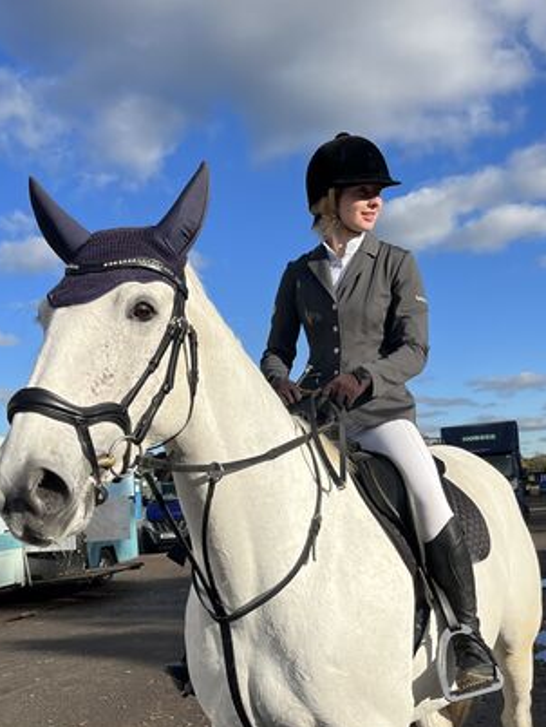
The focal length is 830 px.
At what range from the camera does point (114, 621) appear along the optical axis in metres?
13.4

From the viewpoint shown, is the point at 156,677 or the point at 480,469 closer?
the point at 480,469

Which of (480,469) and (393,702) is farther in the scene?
(480,469)

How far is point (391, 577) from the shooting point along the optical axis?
2.70 meters

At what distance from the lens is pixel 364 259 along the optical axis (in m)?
3.29

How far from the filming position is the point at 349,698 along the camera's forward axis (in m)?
2.47

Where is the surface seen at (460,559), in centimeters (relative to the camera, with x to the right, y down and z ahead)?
(70, 73, 299)

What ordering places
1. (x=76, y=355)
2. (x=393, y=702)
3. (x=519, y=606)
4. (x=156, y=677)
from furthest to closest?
(x=156, y=677), (x=519, y=606), (x=393, y=702), (x=76, y=355)

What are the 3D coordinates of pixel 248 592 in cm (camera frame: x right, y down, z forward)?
(-8, 71, 251)

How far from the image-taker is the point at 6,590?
16064 millimetres

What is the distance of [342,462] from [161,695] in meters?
6.17

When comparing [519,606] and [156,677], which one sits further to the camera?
[156,677]

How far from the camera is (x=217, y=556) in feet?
8.28

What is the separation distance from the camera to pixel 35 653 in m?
11.1

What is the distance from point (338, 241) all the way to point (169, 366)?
4.32ft

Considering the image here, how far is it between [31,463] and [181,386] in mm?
538

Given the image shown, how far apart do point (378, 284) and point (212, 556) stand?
1.30 m

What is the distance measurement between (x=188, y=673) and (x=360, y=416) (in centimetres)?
121

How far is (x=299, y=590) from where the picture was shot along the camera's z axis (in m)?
2.52

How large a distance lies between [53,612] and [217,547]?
14097mm

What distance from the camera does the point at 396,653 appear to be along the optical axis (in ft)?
8.53

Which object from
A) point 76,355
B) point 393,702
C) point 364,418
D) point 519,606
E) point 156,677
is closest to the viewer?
point 76,355

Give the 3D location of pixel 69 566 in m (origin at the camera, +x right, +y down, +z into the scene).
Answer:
(-4.28, 4.29, 17.39)
